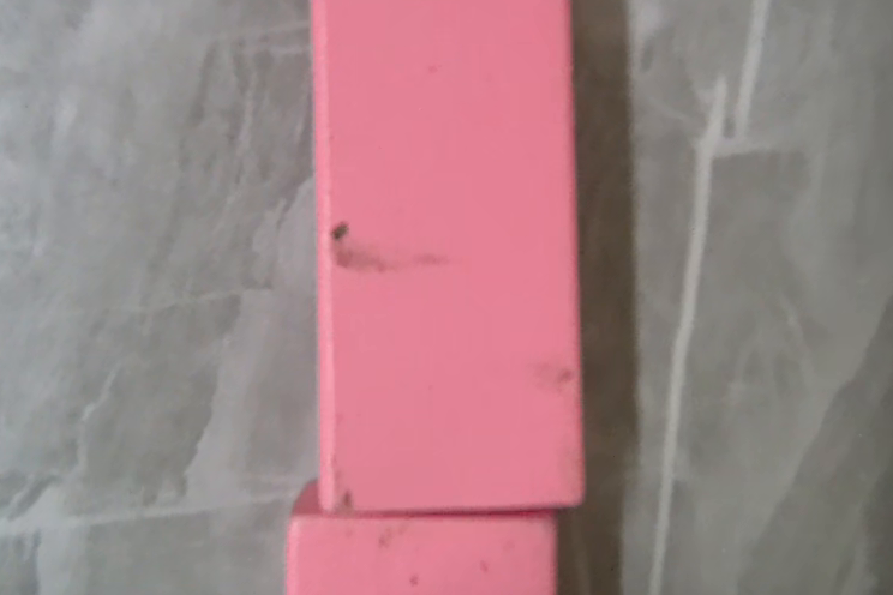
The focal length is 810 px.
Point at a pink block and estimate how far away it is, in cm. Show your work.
Position in the image: (445, 139)
Opposite edges: (319, 218), (574, 214)
Size in pixels = sqrt((574 - 319)**2 + (218 - 214)**2) = 255 px
True size ~ 2.7 cm
Depth = focal length * true size / size in pixels = 810 * 2.7 / 255 = 8.6 cm
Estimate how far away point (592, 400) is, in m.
0.102
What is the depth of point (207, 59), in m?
0.102
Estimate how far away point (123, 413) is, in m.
0.099
